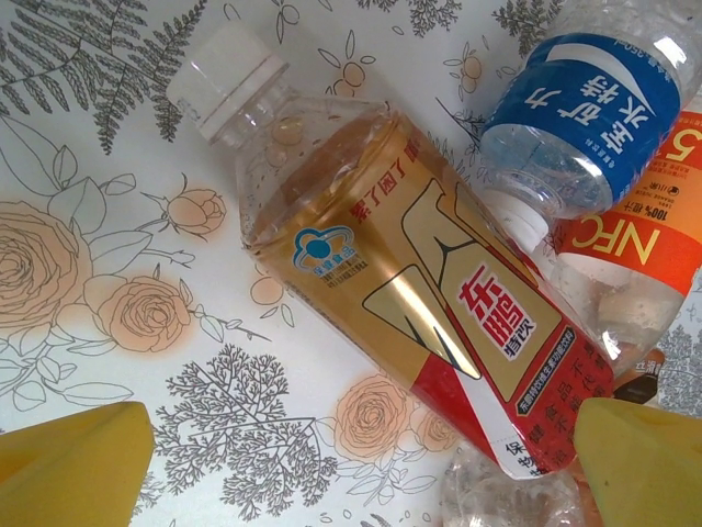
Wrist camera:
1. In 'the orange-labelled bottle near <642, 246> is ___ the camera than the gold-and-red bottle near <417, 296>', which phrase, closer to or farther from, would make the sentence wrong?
closer to
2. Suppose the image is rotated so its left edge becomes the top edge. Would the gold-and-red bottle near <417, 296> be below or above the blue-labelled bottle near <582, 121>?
above
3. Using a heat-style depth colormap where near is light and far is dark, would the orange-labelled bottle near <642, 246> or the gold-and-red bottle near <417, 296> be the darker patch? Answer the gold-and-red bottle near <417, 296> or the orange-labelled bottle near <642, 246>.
the orange-labelled bottle
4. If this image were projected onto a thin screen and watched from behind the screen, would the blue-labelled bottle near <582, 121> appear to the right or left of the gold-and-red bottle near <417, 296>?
left
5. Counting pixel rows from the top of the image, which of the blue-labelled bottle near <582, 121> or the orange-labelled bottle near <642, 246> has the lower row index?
the blue-labelled bottle
